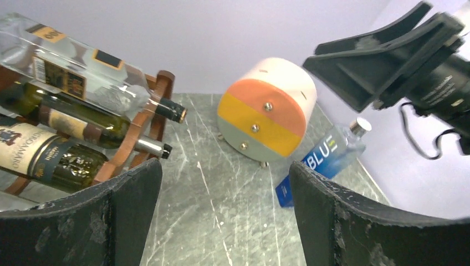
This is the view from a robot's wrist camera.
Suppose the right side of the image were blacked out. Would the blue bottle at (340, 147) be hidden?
yes
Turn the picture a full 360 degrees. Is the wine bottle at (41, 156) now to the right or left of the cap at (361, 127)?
left
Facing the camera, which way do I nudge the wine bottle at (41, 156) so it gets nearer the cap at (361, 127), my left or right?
left
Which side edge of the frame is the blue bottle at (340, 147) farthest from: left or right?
left
